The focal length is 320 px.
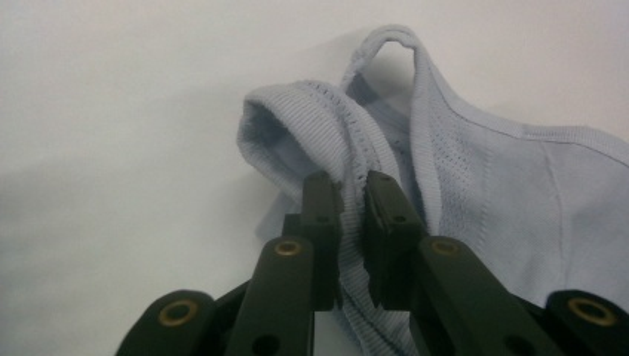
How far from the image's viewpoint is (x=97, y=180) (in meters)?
0.15

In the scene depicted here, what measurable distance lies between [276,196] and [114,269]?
3.20 inches

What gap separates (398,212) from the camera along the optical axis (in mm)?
79

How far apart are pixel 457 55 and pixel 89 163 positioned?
23.0cm

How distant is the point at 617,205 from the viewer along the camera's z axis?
0.16 m

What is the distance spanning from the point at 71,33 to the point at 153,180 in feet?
0.31

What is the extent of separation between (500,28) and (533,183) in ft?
0.44

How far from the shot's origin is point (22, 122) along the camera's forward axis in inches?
6.09

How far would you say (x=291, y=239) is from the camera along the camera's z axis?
0.238 ft

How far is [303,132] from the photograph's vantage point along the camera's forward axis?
0.327ft

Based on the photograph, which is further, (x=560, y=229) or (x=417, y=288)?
(x=560, y=229)

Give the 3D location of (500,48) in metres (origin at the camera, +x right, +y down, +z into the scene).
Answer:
(0.133, -0.093, 0.229)

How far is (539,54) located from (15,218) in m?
0.33

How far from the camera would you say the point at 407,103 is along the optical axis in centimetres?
20.0

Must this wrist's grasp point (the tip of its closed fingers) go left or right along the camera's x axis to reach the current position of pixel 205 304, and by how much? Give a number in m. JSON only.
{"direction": "left", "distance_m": 0.029}

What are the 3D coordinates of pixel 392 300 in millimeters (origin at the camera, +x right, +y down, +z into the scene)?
(19, 30, 78)

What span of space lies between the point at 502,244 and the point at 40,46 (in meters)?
0.26

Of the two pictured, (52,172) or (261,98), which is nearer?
(261,98)

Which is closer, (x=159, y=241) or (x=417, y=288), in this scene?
(x=417, y=288)

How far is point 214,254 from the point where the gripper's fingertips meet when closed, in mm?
77

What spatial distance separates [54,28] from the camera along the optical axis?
0.17 metres

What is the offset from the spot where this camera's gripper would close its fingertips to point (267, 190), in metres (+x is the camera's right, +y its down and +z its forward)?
(-0.034, -0.001, 0.055)

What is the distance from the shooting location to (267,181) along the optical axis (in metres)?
0.17

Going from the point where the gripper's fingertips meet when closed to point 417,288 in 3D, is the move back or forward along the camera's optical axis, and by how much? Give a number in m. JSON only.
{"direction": "back", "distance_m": 0.044}

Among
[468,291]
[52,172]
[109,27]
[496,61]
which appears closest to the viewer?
[468,291]

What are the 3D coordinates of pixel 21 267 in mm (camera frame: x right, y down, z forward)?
(-127, 39, 139)

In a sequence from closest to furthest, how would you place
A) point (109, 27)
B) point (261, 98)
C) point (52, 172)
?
1. point (261, 98)
2. point (52, 172)
3. point (109, 27)
